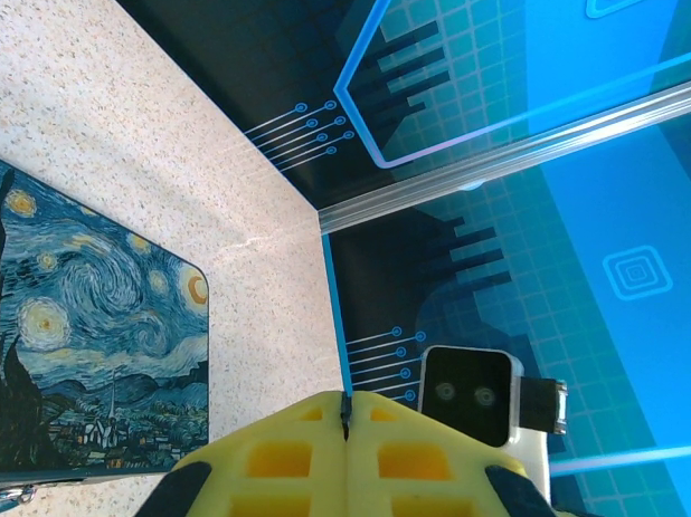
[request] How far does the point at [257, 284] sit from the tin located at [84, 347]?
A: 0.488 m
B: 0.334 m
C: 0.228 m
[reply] B
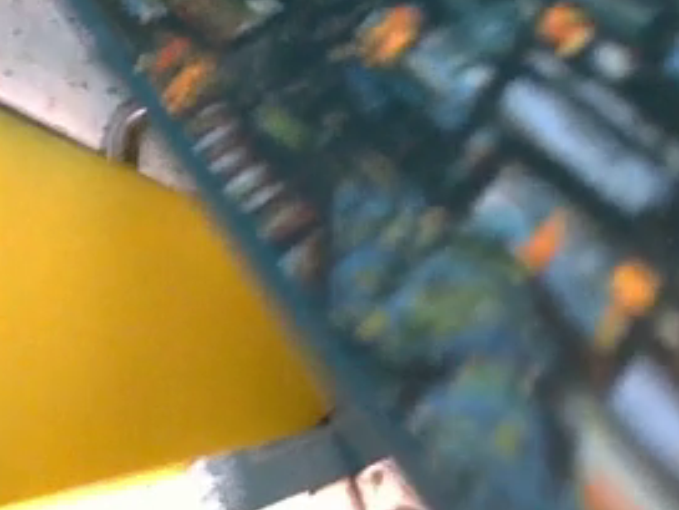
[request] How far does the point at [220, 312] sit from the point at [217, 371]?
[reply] 0.005 m.
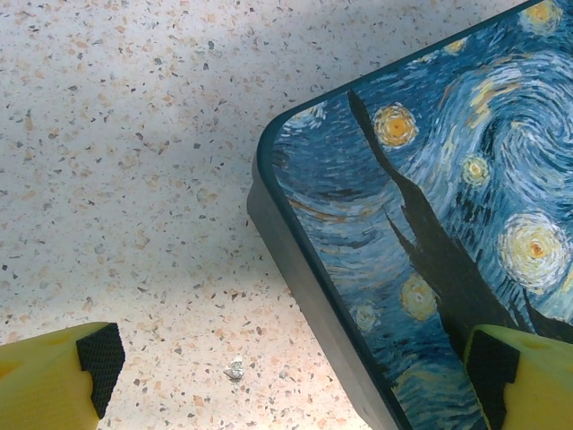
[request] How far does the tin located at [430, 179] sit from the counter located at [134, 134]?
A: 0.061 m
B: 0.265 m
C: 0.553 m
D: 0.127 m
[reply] D
